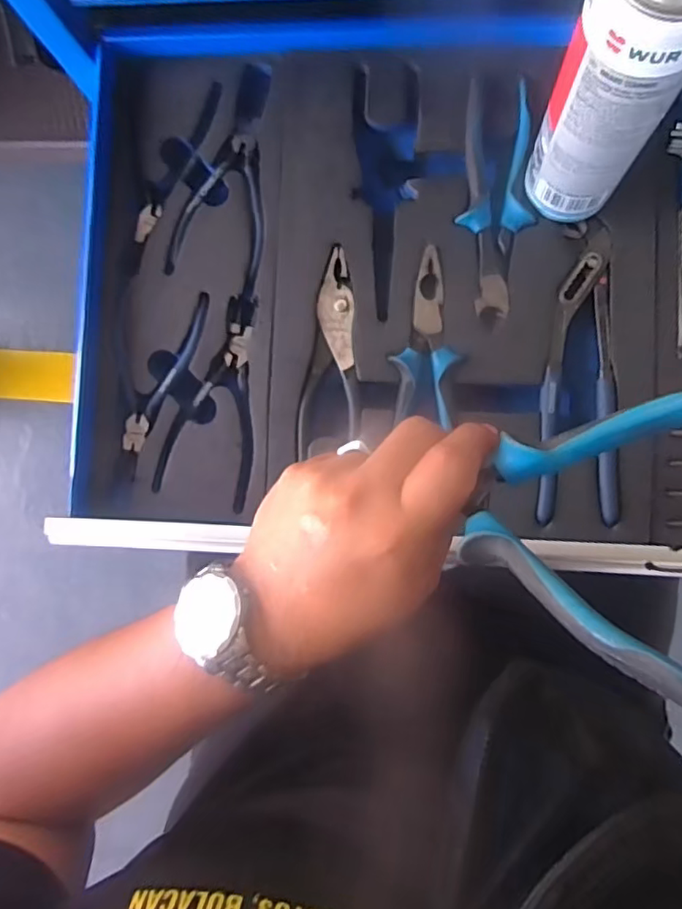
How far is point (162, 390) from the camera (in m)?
0.470
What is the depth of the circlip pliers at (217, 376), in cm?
47.1
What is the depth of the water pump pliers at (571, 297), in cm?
43.7
